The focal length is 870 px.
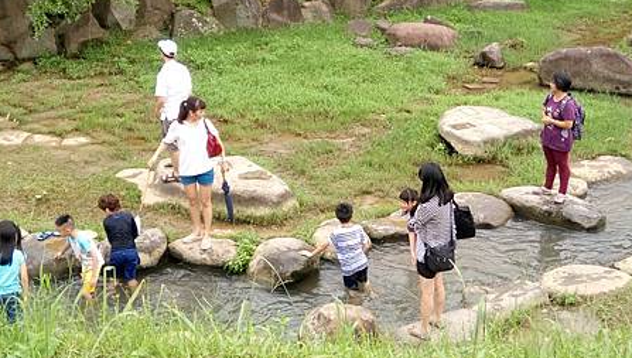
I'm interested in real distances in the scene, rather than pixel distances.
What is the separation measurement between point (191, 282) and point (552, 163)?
14.2 ft

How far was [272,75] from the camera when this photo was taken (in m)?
14.8

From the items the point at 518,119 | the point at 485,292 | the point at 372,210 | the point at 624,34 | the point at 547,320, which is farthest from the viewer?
the point at 624,34

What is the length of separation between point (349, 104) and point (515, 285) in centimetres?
594

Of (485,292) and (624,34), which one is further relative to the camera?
(624,34)

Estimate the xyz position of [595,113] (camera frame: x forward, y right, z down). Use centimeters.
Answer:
(1318, 417, -97)

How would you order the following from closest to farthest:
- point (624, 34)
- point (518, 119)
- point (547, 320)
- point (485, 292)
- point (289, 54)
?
1. point (547, 320)
2. point (485, 292)
3. point (518, 119)
4. point (289, 54)
5. point (624, 34)

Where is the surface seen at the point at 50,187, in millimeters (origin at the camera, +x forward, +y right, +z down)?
(10150, -3138, 101)

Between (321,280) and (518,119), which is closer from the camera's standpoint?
(321,280)

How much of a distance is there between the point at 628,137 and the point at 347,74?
16.0 feet

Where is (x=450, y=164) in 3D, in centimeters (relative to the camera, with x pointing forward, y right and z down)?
(1129, 173, -18)

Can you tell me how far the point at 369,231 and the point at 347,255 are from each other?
5.01 ft

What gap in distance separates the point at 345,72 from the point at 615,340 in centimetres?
1107

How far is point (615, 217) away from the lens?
9861 millimetres

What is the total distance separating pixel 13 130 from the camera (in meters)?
12.2

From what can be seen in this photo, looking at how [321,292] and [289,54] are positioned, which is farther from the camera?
[289,54]

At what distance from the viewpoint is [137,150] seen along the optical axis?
11569mm

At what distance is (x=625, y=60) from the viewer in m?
14.8

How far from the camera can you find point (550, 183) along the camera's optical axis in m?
10.0

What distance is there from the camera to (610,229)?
9526 mm

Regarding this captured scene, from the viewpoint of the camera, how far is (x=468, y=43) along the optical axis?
59.6 feet

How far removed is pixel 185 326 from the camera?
15.6 ft

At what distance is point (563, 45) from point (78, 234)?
13.5 m
